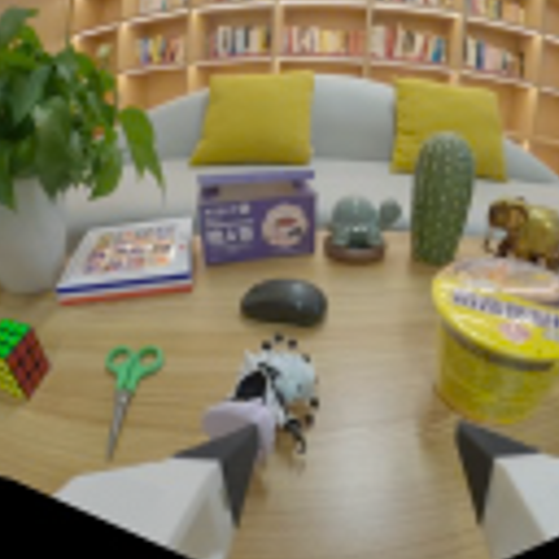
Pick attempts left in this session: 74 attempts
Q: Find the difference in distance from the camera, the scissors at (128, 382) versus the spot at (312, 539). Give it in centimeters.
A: About 12.3 centimetres.
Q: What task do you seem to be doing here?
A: Picking up a small figurine
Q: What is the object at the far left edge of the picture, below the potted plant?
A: A Rubik's cube
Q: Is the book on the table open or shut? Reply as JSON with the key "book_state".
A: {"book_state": "shut"}
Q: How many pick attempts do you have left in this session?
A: I have 74 attempts left in this session.
